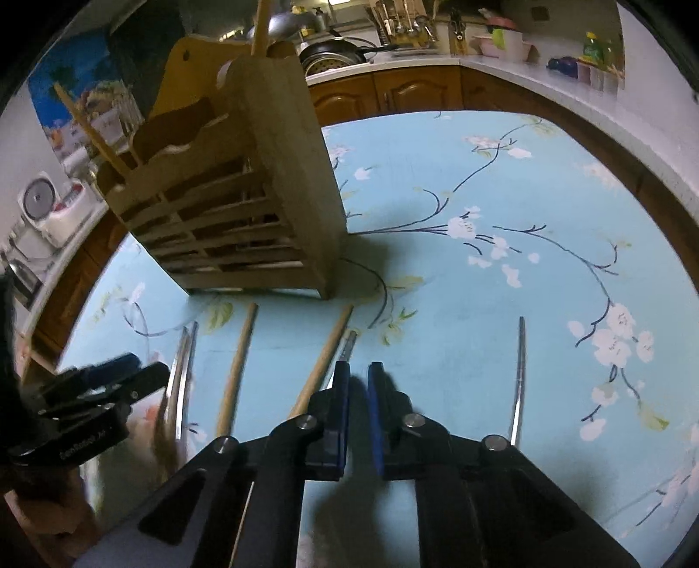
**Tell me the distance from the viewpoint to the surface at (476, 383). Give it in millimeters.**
I'd say 111 mm.

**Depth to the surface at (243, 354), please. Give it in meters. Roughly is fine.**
0.15 m, roughly.

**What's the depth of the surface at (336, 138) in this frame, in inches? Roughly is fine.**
Roughly 13 in from the viewpoint.

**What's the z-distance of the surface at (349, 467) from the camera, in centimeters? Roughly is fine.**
10 cm.

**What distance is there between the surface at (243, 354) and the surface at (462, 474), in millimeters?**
I get 135 mm.

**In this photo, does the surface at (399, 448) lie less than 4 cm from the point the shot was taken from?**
no

